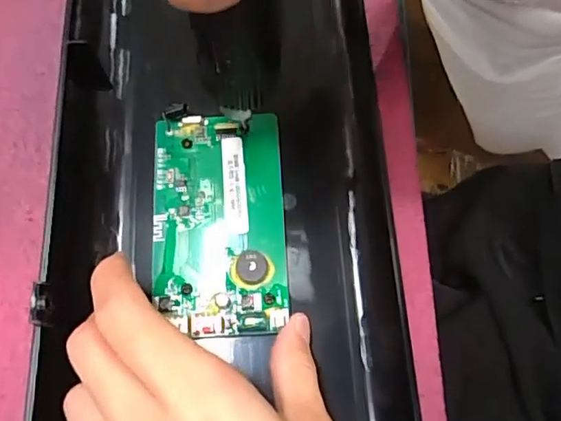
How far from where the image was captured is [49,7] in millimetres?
310

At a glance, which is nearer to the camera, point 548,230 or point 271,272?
point 271,272

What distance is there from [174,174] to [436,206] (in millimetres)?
265

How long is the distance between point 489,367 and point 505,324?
0.03 m

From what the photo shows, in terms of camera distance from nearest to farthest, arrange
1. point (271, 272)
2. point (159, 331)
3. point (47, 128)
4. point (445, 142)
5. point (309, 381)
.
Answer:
1. point (159, 331)
2. point (309, 381)
3. point (271, 272)
4. point (47, 128)
5. point (445, 142)

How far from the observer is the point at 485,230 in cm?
43.1

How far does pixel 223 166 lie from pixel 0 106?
0.420ft

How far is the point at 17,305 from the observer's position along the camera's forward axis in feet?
0.81

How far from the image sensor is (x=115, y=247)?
252mm

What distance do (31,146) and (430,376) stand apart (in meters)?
0.22

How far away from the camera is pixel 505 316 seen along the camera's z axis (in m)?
0.40

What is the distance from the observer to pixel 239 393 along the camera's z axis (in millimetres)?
171

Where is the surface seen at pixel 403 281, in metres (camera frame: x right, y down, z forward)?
(0.056, 0.033, 0.250)

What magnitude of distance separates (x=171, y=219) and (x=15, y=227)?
77 mm

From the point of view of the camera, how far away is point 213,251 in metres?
0.25

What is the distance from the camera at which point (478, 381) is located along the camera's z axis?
1.281 feet

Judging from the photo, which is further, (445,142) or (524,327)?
(445,142)

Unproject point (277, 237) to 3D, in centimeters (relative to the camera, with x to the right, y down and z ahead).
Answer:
(-0.1, 1.3, 25.1)

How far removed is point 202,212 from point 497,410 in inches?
10.41

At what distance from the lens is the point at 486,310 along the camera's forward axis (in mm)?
410

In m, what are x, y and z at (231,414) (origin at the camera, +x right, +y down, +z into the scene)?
(-0.015, 0.062, 0.166)

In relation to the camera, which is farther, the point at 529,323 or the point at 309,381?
the point at 529,323

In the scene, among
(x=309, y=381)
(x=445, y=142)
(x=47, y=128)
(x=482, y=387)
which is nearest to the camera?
(x=309, y=381)
